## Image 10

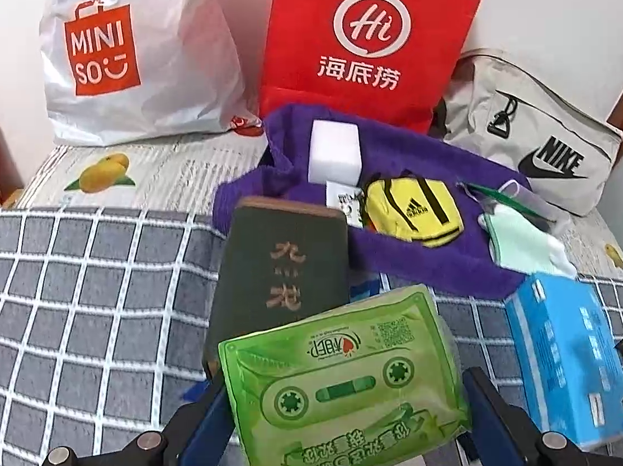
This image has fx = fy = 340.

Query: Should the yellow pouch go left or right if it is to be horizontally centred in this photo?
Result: Left.
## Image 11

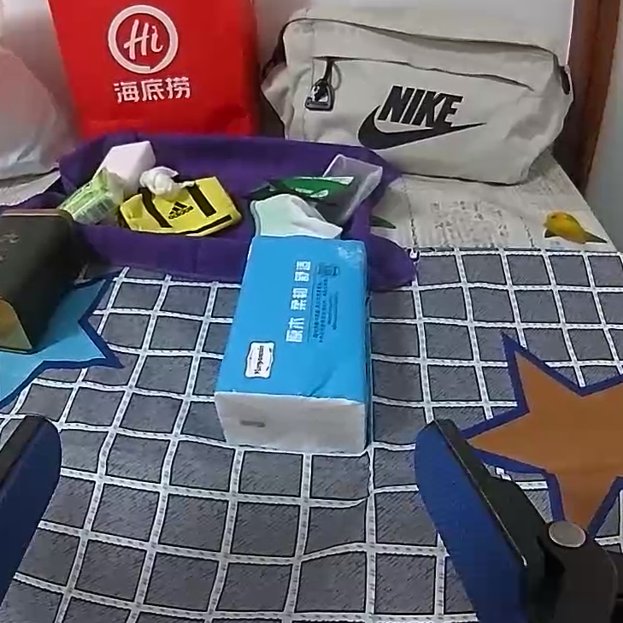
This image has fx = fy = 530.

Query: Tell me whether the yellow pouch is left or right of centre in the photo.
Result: Left.
